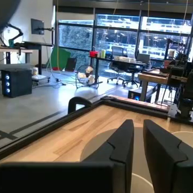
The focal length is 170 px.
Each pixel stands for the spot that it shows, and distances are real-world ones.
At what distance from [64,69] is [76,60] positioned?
427mm

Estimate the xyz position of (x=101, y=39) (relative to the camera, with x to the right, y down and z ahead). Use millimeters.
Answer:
(142, -1590, 4883)

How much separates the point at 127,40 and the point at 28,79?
258.2 centimetres

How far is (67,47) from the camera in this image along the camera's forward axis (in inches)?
211.94

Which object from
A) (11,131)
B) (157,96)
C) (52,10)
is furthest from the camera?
(52,10)

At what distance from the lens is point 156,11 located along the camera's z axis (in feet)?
13.374

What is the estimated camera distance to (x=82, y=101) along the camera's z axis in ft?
2.417

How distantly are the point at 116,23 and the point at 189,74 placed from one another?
4.530 m

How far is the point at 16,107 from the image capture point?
3.041m

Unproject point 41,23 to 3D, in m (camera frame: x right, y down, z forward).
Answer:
(-1.248, -1.696, 4.256)

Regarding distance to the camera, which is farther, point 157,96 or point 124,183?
point 157,96

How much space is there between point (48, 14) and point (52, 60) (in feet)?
4.061

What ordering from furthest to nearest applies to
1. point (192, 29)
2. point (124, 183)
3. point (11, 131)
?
1. point (192, 29)
2. point (11, 131)
3. point (124, 183)

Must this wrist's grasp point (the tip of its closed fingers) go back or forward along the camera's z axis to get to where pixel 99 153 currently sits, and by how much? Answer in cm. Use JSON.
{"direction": "back", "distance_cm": 4.2}

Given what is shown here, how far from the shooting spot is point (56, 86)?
4505mm

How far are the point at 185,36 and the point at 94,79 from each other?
8.497 ft

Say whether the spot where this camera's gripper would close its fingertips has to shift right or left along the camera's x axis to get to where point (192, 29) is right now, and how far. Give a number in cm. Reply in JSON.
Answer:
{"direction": "right", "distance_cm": 220.2}

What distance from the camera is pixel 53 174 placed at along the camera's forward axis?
1.45 inches

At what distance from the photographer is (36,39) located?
4.604 m

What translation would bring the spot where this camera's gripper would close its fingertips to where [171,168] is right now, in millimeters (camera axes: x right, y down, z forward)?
(-1, 5, -49)

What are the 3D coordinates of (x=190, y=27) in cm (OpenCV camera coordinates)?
(219.6, -162.1, 377.4)

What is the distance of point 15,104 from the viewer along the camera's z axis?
10.488 ft

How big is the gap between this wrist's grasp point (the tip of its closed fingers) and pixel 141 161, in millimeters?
352

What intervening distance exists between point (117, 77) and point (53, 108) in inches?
91.71

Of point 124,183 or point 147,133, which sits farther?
point 147,133

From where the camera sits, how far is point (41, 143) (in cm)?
48.4

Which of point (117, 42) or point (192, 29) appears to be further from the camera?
point (117, 42)
